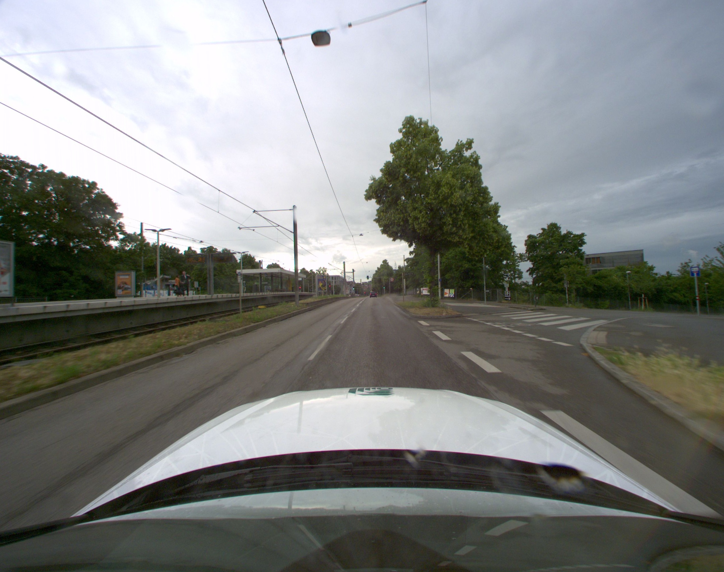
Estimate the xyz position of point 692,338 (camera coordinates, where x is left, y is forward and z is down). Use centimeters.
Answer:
(-828, 689, 137)

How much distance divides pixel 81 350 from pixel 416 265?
43489 millimetres

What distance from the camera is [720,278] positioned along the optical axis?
19590 mm

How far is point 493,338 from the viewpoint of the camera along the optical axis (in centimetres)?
750

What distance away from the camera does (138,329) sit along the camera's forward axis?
402 inches

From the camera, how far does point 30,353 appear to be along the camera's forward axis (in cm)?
677

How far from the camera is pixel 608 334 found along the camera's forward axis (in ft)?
26.3

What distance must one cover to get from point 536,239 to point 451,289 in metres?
17.0

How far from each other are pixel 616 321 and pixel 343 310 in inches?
560

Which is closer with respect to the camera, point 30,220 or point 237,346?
point 237,346

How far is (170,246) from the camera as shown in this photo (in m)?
75.9

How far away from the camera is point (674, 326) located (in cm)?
945

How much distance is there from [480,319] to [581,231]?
39898mm

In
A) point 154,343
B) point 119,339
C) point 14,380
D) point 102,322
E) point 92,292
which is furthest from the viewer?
point 92,292

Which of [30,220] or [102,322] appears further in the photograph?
[30,220]

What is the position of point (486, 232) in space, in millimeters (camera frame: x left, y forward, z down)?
(-6852, 15516, -2937)

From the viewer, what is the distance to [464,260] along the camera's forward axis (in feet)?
111

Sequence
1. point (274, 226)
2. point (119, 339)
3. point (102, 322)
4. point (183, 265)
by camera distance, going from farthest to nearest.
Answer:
point (183, 265) → point (274, 226) → point (102, 322) → point (119, 339)

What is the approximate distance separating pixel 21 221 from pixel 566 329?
1795 inches

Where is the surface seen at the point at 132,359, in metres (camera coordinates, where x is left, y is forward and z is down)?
(4.82, 5.56, 1.52)

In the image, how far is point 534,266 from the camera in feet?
137

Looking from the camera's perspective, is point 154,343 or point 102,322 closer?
point 154,343

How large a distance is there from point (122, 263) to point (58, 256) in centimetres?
707
